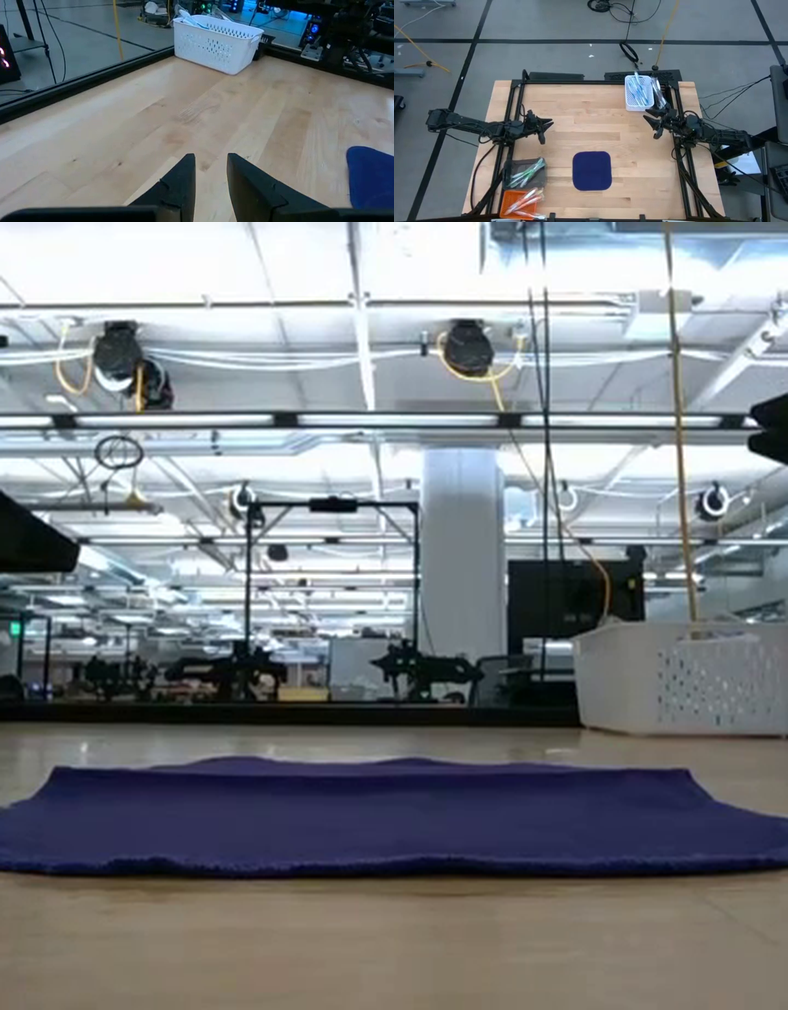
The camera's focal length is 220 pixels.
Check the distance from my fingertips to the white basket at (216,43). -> 41.1 centimetres
